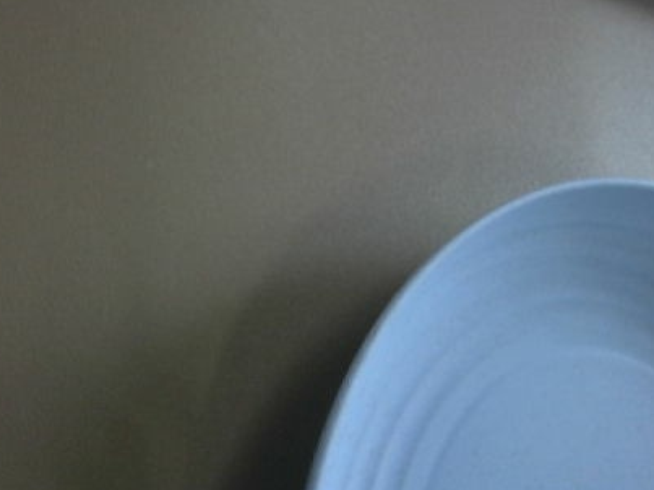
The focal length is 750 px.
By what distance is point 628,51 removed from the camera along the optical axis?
274 millimetres

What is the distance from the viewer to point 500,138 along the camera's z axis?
0.24 metres

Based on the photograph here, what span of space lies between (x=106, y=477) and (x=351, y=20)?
0.14 m

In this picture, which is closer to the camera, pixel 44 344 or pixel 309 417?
pixel 44 344

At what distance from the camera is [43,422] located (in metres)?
0.16

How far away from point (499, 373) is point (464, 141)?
70 mm

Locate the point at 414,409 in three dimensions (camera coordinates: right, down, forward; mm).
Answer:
(22, 41, 194)

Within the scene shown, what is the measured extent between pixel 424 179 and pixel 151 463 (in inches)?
4.36

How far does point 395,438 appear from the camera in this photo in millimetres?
189

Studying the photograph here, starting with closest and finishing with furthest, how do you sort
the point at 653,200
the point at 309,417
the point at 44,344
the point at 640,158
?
the point at 44,344
the point at 309,417
the point at 653,200
the point at 640,158

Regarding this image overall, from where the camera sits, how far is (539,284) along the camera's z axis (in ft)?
0.71

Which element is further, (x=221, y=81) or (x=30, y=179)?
(x=221, y=81)

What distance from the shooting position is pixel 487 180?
9.27 inches

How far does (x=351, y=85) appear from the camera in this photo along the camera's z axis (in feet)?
0.72

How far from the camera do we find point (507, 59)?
248 millimetres

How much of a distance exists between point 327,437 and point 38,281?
0.249ft

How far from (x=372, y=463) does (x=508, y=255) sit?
0.215 ft

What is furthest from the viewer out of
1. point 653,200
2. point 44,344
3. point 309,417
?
point 653,200

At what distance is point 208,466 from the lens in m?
0.18

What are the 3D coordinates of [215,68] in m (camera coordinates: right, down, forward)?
(-0.030, -0.048, 0.201)

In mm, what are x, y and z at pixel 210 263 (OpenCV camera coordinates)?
(-29, 5, 189)

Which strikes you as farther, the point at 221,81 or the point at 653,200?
the point at 653,200

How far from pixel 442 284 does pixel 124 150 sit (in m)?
0.09
